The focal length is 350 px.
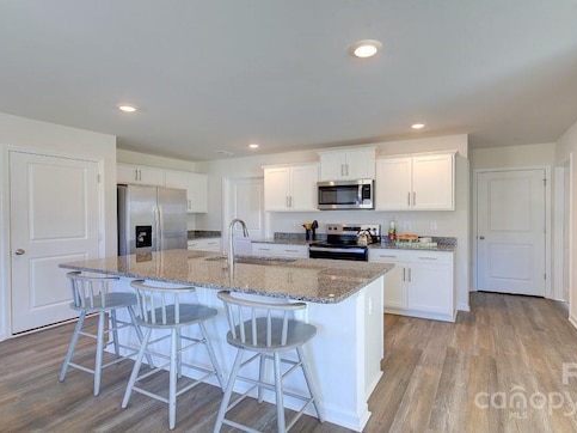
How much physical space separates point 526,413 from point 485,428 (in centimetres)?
36

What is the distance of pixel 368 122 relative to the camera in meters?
3.64

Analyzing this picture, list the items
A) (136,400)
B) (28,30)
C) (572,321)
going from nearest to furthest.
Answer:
(28,30), (136,400), (572,321)

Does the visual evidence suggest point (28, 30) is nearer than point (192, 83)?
Yes

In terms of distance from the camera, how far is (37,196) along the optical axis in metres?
3.76

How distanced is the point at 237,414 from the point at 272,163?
403 cm

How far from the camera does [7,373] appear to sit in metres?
2.83

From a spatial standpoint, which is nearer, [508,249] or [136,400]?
[136,400]

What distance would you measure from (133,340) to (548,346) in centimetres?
373

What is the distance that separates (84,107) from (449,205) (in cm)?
389

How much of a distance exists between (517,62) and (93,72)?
9.15ft

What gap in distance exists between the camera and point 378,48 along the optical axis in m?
2.03

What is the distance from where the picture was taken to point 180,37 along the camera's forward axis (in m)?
1.96

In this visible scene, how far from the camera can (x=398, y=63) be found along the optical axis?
2234 mm

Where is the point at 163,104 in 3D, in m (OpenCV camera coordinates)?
(-1.10, -0.98, 3.14)

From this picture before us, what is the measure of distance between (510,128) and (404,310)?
7.89 feet

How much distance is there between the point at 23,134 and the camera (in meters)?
3.63

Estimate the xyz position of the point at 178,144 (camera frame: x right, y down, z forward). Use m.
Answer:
(-1.49, -0.98, 4.85)

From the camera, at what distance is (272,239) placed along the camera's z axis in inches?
218

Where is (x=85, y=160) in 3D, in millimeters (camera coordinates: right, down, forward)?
(-2311, -635, 4121)

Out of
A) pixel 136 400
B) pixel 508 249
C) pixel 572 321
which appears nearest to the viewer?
pixel 136 400

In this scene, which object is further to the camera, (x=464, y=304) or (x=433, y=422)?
(x=464, y=304)

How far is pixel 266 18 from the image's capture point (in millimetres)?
1754
